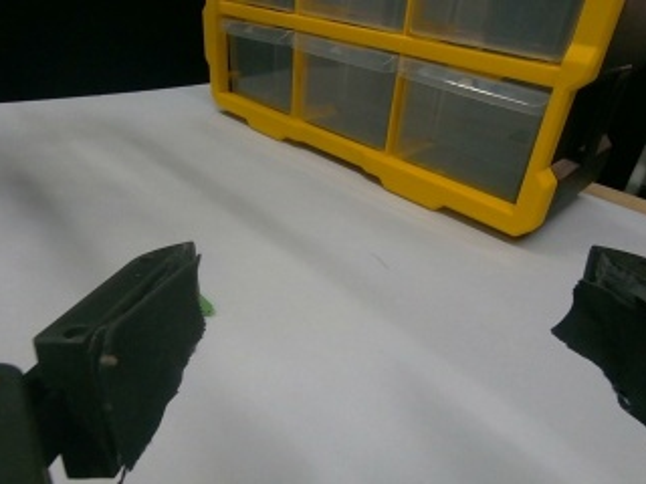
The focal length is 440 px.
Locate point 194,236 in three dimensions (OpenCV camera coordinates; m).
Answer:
(-0.083, -0.003, 0.290)

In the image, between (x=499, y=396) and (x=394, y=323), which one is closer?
(x=499, y=396)

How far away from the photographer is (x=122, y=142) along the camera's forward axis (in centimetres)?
42.8

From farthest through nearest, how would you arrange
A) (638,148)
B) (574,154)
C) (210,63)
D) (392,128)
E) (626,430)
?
(638,148)
(210,63)
(392,128)
(574,154)
(626,430)

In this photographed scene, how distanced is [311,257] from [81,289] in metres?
0.129

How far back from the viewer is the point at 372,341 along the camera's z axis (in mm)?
217

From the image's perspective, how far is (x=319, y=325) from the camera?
0.740 ft

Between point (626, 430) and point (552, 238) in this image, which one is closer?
point (626, 430)

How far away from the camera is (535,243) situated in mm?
312

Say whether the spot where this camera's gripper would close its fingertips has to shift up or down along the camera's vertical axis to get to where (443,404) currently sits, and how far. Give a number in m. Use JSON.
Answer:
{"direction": "down", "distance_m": 0.064}

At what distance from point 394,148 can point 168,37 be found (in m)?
0.422

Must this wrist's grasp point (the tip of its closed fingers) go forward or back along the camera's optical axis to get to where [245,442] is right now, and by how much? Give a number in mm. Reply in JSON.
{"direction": "forward", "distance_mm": 56}

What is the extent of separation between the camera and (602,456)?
6.63 inches

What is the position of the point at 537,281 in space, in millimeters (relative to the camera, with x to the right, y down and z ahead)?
(135, 25, 270)

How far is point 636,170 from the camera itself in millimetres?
1507

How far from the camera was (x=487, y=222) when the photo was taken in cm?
31.2

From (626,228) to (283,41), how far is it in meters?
0.336

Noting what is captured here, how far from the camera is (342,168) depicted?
1.328 feet

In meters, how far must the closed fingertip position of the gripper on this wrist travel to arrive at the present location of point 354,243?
0.185

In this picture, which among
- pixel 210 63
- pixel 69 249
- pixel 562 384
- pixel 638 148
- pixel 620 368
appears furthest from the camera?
pixel 638 148

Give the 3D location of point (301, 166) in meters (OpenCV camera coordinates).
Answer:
(-0.019, -0.069, 0.402)

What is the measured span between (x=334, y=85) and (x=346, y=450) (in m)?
0.314

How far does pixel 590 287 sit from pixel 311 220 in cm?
25.0

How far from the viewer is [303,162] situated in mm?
411

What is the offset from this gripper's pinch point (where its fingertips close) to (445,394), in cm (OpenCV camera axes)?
(4.0, 6.1, 8.0)

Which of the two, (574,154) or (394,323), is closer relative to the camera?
(394,323)

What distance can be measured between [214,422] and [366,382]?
0.216ft
